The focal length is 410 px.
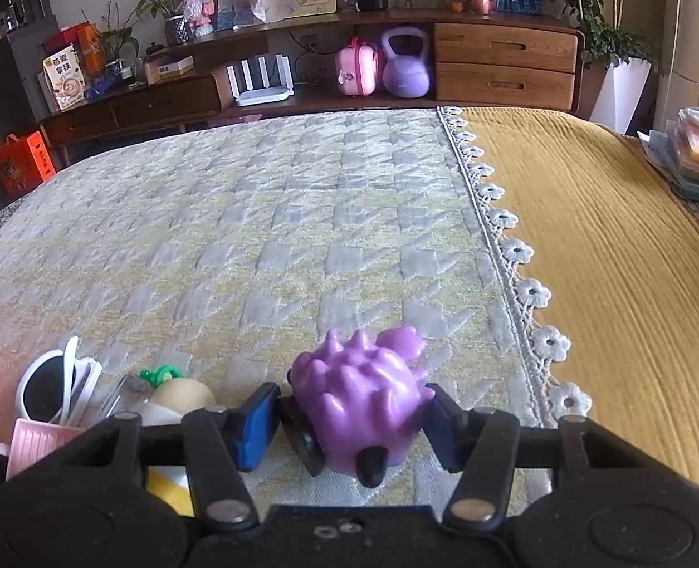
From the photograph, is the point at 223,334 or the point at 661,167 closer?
the point at 223,334

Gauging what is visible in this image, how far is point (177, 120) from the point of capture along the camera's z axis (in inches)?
62.20

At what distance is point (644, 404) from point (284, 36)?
179.5cm

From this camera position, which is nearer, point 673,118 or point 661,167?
point 661,167

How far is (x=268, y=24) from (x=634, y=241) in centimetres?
164.1

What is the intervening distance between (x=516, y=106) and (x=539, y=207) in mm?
1254

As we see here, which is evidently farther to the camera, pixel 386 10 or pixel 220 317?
pixel 386 10

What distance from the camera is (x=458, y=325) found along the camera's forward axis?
0.200 metres

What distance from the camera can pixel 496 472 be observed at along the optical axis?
0.066 metres

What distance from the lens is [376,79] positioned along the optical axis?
1.406 metres

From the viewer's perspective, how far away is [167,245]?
0.923ft

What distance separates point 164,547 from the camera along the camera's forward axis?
0.044 metres

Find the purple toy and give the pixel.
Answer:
[358, 400]

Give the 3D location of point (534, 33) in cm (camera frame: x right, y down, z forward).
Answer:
(61.3, -83.9, 110.0)

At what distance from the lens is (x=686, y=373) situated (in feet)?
0.511

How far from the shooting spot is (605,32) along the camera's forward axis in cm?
102.8

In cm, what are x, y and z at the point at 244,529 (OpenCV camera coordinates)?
(-1.5, 3.6, 5.2)

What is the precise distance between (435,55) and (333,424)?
1424 millimetres
